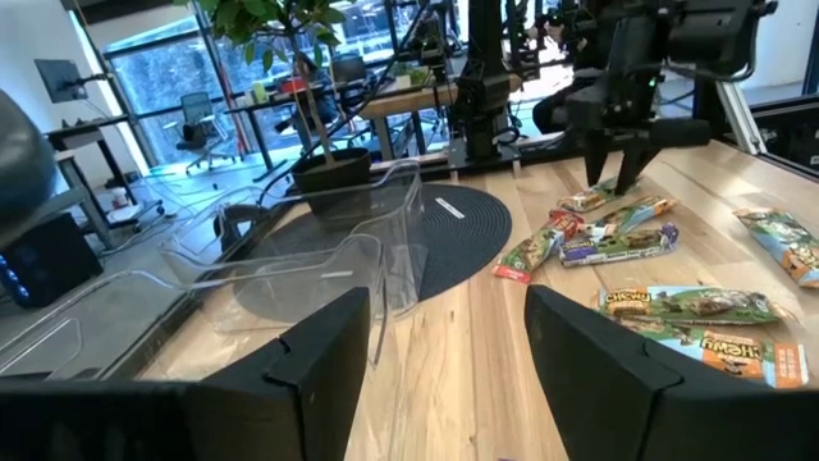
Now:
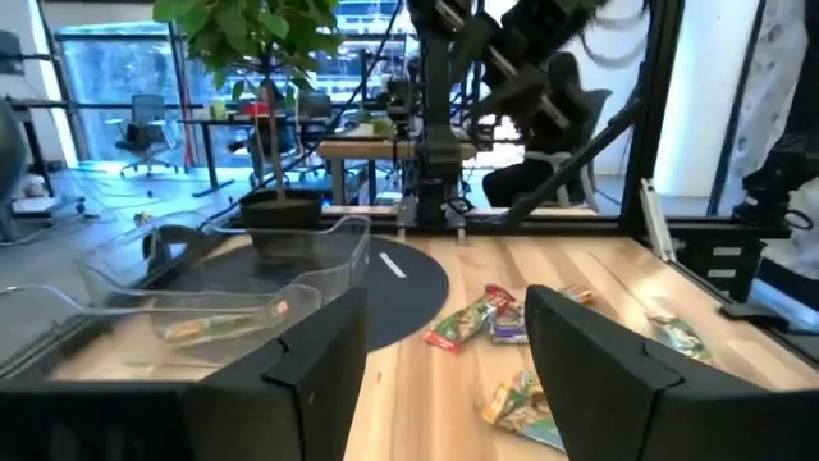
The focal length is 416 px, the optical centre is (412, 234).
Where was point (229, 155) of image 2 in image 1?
[278, 136]
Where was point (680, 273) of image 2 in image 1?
[774, 164]
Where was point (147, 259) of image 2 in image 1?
[219, 236]
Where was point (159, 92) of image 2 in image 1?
[203, 89]
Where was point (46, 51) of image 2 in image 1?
[100, 71]
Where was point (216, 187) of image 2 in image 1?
[272, 169]
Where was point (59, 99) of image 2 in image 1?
[120, 113]
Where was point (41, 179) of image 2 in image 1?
[123, 191]
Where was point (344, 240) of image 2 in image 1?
[397, 191]
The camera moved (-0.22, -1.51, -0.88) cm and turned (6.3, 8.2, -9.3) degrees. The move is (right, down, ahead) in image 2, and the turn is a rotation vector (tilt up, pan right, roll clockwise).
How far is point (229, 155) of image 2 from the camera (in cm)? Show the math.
Same point in image 1: (278, 136)
Lens distortion: small
Corrected for the turn = (278, 136) rotated by (-6.3, -8.2, 9.3) degrees = (228, 153)
Disparity in y = 153 - 155 = -2 px, too small to triangulate
Depth ≈ 477.0 cm
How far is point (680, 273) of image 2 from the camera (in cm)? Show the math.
Same point in image 1: (774, 164)
Lens distortion: small
Corrected for the turn = (774, 164) rotated by (-6.3, -8.2, 9.3) degrees = (681, 263)
Disparity in y = 263 - 273 = -10 px
Pixels from centre = 263 - 234 = 29 px
Depth = (focal length × move down - pixels from centre × move ahead) / disparity = (416 × (-1.51) - 29 × (-0.88)) / (-10) = (-628.16 - (-25.52)) / (-10) = -602.64 / (-10) = 60.3 cm
